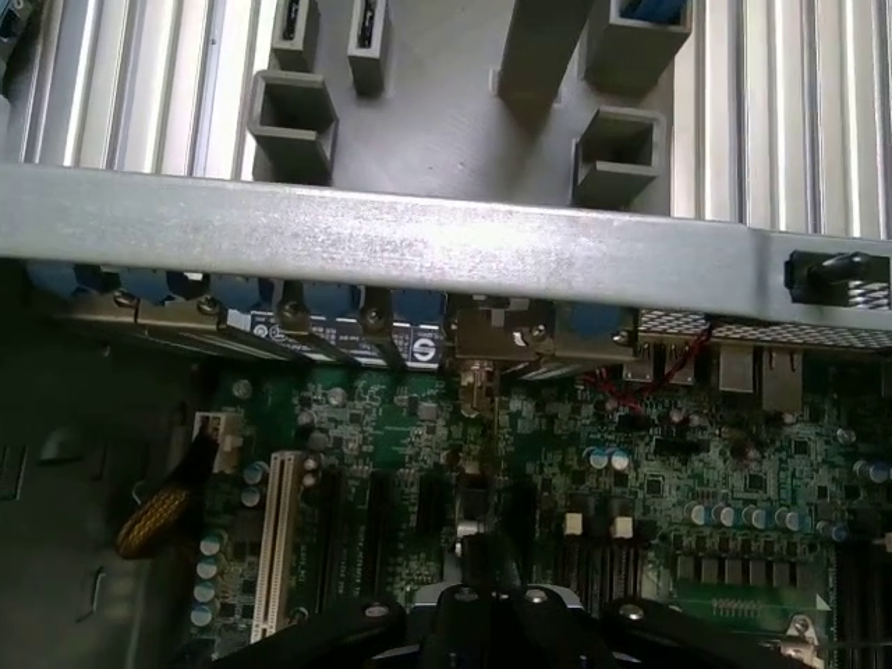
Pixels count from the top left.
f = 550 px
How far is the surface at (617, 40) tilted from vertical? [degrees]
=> 2
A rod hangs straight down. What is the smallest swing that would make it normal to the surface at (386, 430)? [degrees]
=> 1
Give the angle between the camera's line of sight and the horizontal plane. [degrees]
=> 80
